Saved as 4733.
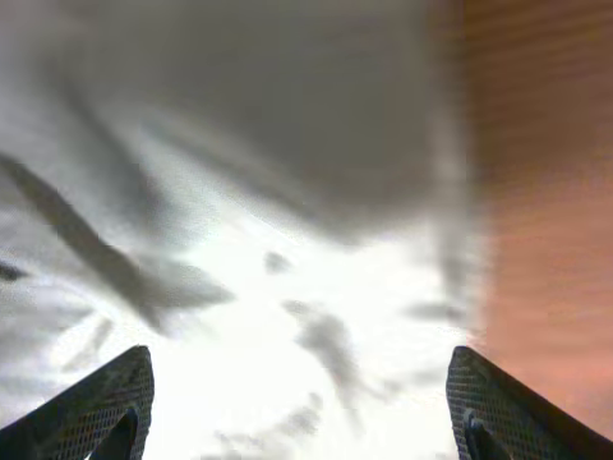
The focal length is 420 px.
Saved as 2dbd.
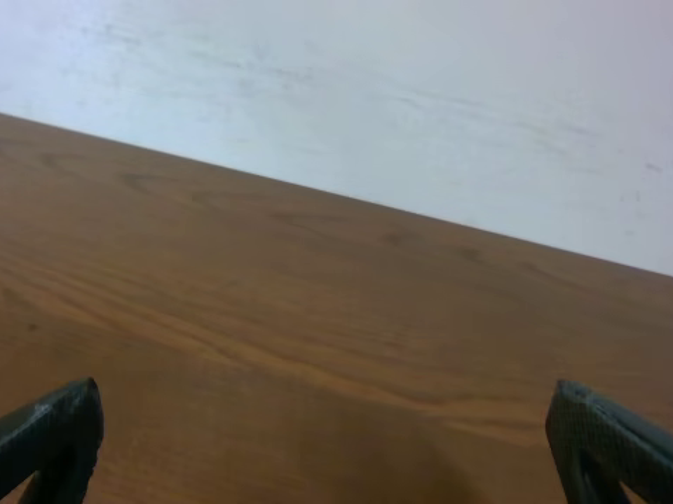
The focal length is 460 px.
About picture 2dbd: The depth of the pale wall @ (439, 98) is 530 millimetres.
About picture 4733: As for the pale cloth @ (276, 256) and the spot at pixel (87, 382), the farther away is the pale cloth @ (276, 256).
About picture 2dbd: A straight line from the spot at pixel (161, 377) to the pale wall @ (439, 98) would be 421 millimetres long.
